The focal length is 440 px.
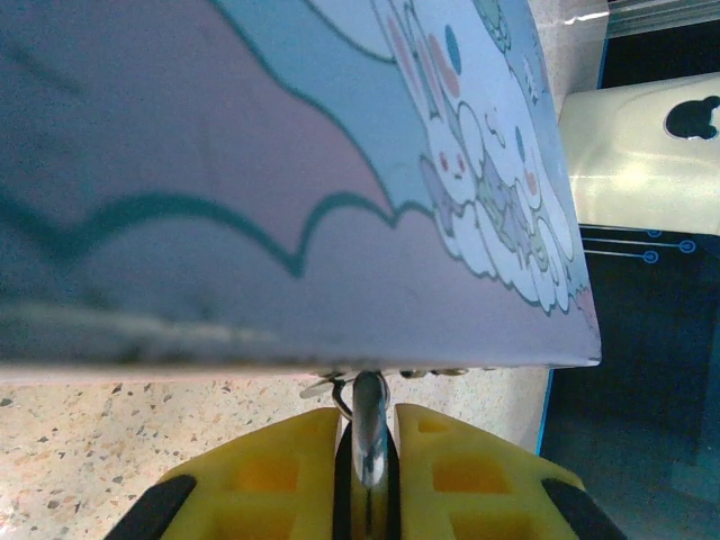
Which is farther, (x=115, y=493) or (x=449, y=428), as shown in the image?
(x=115, y=493)

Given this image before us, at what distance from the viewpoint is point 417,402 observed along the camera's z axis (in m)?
0.279

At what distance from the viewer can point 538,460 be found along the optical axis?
6.7cm

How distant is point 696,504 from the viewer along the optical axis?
51.4 centimetres

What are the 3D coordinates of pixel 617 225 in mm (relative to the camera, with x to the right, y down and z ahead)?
(283, -48, 477)

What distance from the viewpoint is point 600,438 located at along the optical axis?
58.2cm

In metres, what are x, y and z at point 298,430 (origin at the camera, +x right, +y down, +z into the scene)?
(-0.011, 0.029, 0.077)

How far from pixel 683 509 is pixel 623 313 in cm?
24.1

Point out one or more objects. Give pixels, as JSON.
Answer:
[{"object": "thin silvery shackle", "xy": [369, 426]}]

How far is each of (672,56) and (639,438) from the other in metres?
0.538

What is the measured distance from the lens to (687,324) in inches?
21.79

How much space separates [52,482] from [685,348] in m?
0.660

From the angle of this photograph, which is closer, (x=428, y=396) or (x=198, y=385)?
(x=198, y=385)

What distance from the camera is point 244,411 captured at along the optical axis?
0.165 m

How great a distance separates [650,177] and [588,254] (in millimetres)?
249

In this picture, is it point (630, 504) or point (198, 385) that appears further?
point (630, 504)

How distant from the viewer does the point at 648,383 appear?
564 mm

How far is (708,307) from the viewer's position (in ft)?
1.788
